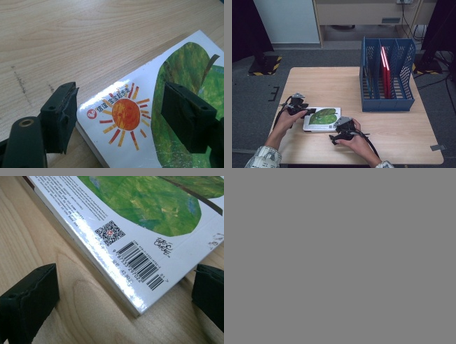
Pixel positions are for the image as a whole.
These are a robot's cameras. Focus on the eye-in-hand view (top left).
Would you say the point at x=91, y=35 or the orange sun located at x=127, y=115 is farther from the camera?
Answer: The point at x=91, y=35 is further away.
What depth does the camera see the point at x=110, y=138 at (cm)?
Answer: It's 9.7cm away.
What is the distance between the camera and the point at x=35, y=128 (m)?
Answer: I'd say 0.061m.
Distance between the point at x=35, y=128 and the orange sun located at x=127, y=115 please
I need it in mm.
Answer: Straight line: 65mm.
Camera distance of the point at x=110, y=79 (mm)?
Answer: Approximately 153mm.
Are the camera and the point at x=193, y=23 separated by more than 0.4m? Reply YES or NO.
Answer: NO
